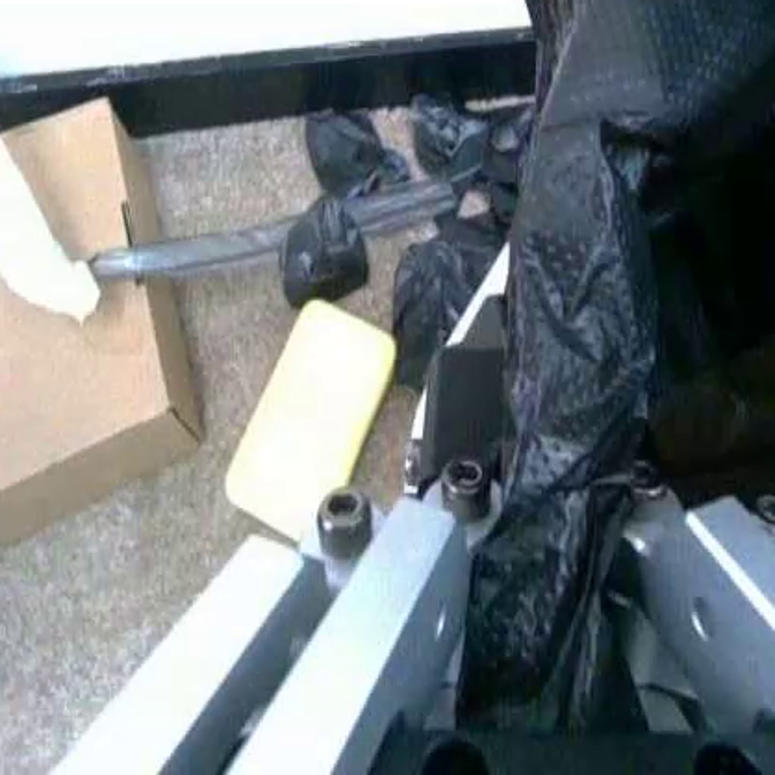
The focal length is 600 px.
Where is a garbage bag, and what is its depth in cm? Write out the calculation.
Location: (353, 164)
Opposite edges: (311, 163), (380, 141)
Span in the image = sqrt((380 - 311)**2 + (163 - 141)**2) = 72 px
Physical span ~ 5.5 cm
Depth = focal length * physical span / span in the image = 600 * 5.5 / 72 = 45.8 cm
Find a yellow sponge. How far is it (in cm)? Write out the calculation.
Location: (301, 445)
Opposite edges: (262, 399), (362, 446)
Span in the image = sqrt((362 - 262)**2 + (446 - 399)**2) = 110 px
Physical span ~ 6.8 cm
Depth = focal length * physical span / span in the image = 600 * 6.8 / 110 = 37.1 cm
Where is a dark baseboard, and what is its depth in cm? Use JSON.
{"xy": [197, 93], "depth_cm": 45.1}
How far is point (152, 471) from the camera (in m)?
0.386
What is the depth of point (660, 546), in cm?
8.8
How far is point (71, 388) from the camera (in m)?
0.346
